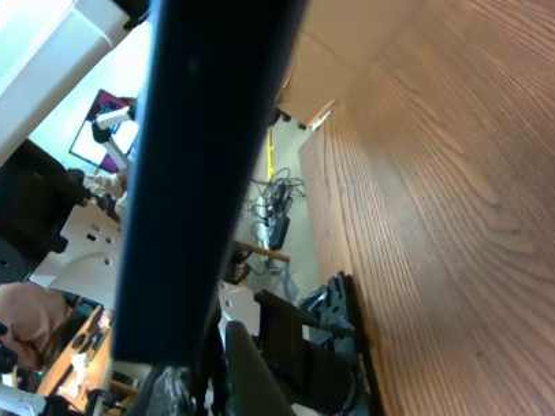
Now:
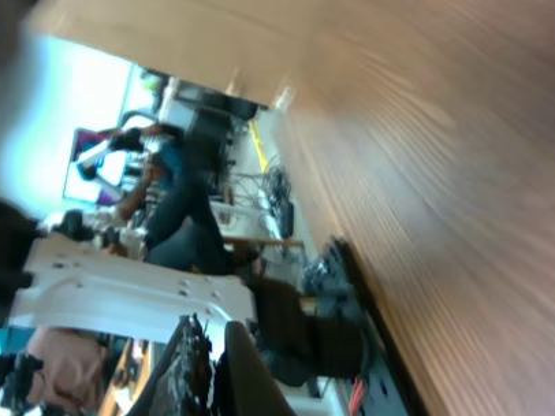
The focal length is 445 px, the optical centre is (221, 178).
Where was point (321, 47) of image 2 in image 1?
[373, 83]
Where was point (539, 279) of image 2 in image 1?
[548, 378]
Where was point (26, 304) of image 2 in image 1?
[52, 267]
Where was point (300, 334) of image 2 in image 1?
[297, 360]
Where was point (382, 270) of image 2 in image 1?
[383, 318]
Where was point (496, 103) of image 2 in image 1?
[546, 194]
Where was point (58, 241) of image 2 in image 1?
[95, 213]
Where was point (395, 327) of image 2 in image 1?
[384, 379]
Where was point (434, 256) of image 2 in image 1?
[442, 322]
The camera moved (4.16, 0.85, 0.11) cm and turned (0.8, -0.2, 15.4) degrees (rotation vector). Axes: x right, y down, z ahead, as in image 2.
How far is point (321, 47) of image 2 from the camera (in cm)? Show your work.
Same point in image 1: (373, 83)
Lens distortion: small
Corrected for the turn = (373, 83) rotated by (-0.8, 0.2, -15.4) degrees = (344, 52)
Shift in x = 344 - 321 = 23 px
Pixels from centre = 344 - 221 = 123 px
Depth = (focal length * move right - pixels from centre * move ahead) / shift = (445 * 4.16 - 123 * 0.11) / 23 = (1851.2 - 13.53) / 23 = 1837.67 / 23 = 79.9 cm
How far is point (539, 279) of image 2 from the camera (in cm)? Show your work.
Same point in image 1: (548, 378)
Lens distortion: small
Corrected for the turn = (548, 378) rotated by (-0.8, 0.2, -15.4) degrees = (595, 291)
Shift in x = 595 - 539 = 56 px
Pixels from centre = 595 - 221 = 374 px
Depth = (focal length * move right - pixels from centre * move ahead) / shift = (445 * 4.16 - 374 * 0.11) / 56 = (1851.2 - 41.14) / 56 = 1810.06 / 56 = 32.3 cm
